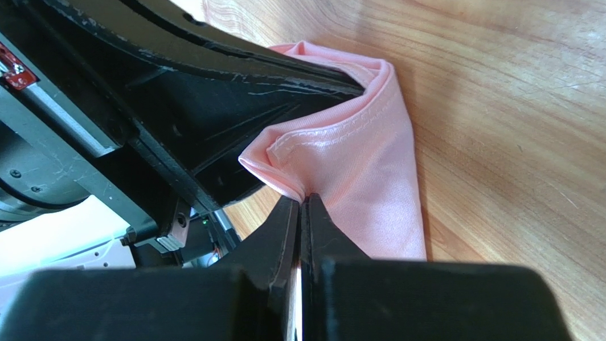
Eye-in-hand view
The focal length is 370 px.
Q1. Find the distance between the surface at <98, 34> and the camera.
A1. 10.1 cm

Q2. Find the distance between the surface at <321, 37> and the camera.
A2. 18.7 cm

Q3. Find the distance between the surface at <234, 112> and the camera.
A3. 14.0 cm

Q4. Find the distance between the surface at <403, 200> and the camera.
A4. 15.9 cm

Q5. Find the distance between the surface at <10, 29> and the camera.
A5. 9.1 cm

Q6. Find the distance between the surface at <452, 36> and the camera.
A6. 12.2 cm

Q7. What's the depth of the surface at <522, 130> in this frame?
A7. 11.2 cm

